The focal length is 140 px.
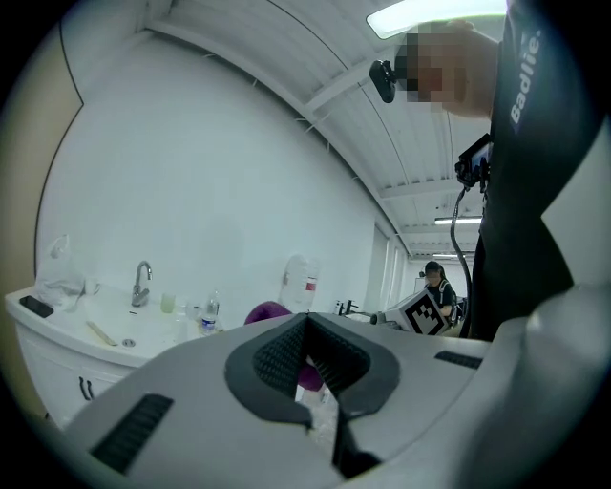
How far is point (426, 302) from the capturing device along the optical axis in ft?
0.49

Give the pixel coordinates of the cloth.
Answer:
[270, 314]

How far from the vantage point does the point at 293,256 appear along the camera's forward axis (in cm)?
115.7

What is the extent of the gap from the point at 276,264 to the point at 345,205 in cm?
125.4

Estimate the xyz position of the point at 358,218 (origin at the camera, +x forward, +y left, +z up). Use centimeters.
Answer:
(213.0, -82.0, 40.5)

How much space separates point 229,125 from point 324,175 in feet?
3.57

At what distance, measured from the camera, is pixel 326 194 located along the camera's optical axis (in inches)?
62.96

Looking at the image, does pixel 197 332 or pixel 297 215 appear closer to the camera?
pixel 197 332

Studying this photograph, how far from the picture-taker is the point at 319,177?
1.52 metres

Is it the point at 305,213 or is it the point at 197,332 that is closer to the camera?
the point at 197,332

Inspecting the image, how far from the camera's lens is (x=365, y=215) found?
7.550ft

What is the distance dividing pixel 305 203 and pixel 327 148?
89.2cm

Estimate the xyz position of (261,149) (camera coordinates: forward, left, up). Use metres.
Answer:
(1.034, 0.366, 0.784)

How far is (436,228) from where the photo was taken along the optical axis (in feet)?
9.72

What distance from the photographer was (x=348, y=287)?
6.317ft

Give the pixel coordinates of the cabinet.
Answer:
[58,349]

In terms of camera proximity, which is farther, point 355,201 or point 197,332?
point 355,201

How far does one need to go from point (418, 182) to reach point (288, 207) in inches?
88.01

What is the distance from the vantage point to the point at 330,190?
5.422ft
